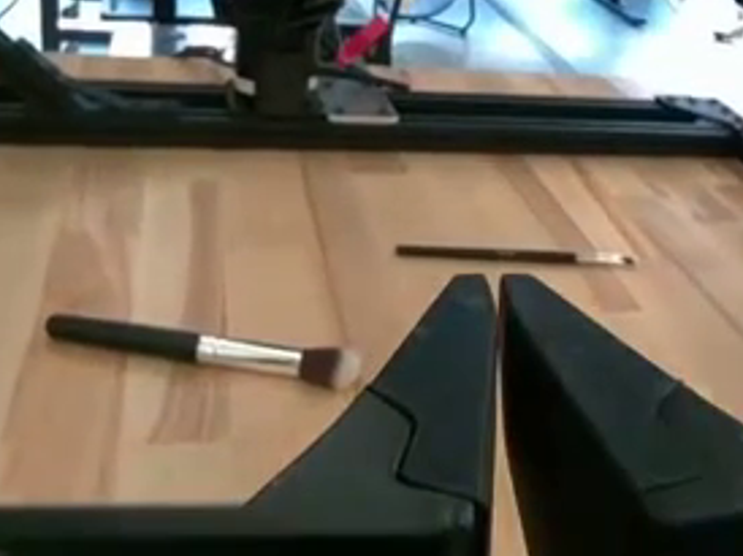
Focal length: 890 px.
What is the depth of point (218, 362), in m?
0.386
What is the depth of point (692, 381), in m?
0.421
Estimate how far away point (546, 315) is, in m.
0.092
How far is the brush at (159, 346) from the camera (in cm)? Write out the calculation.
Real span ≈ 13.7 cm
Edges: (48, 333), (358, 371)
Apparent span = sqrt((358 - 48)^2 + (371 - 333)^2) = 312 px
Depth = focal length * real span / apparent span = 890 * 13.7 / 312 = 39.1 cm
